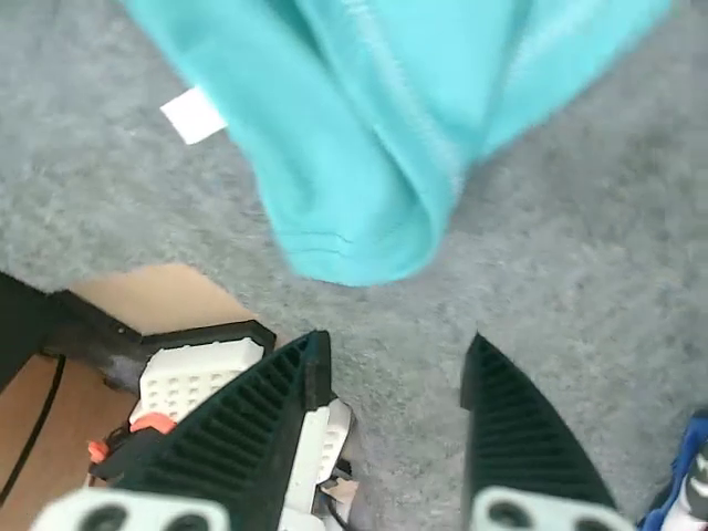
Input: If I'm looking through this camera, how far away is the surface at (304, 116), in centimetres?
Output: 15.9 cm.
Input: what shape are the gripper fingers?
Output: roughly triangular, tapering to a tip
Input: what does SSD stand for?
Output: solid-state drive
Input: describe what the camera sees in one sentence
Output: A gripper with two dark ridged fingers is open over a grey surface, with a piece of turquoise fabric ahead of it, white and black robot-like parts at the lower left and something blue at the lower right.
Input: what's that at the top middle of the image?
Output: It's a piece of turquoise fabric with visible stitching.
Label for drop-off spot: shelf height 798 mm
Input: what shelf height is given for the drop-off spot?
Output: 798 mm
